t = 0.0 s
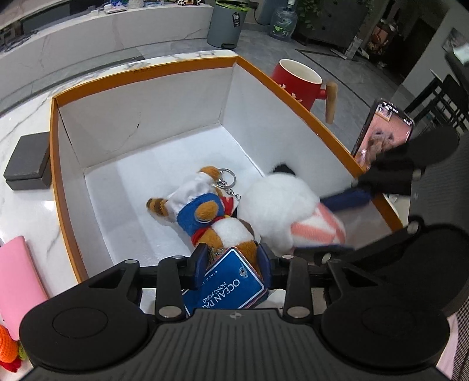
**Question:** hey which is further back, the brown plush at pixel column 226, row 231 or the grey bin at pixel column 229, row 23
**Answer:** The grey bin, it's more distant.

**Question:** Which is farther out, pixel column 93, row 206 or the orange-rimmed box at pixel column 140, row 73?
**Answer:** My answer is pixel column 93, row 206.

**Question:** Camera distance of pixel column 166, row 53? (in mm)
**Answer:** 1198 millimeters from the camera.

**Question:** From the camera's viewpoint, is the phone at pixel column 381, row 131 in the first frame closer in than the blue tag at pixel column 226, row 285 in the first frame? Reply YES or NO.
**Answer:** NO

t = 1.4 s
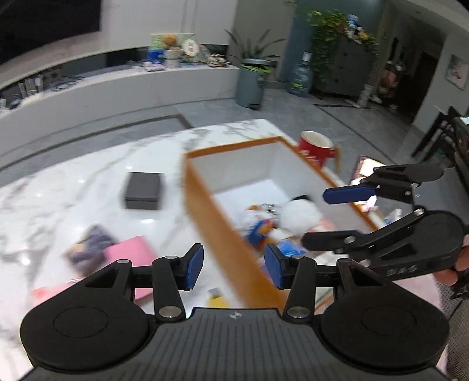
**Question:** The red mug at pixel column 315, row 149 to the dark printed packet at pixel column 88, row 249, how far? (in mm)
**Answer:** Roughly 529 millimeters.

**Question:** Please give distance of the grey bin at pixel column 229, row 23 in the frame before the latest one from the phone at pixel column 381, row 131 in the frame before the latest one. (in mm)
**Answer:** 1556 millimeters

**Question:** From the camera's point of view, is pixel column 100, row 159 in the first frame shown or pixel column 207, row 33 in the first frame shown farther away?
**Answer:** Pixel column 207, row 33 in the first frame shown, I'd say.

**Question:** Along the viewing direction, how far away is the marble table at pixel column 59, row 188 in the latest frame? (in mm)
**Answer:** It's about 383 millimeters away.

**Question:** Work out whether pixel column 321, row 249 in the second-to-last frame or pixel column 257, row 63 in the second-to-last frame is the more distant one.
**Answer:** Farther: pixel column 257, row 63 in the second-to-last frame

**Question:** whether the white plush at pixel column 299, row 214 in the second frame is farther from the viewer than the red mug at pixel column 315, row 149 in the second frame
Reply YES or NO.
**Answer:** NO

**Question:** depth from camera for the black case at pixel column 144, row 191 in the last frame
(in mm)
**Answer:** I'd estimate 380 millimeters.

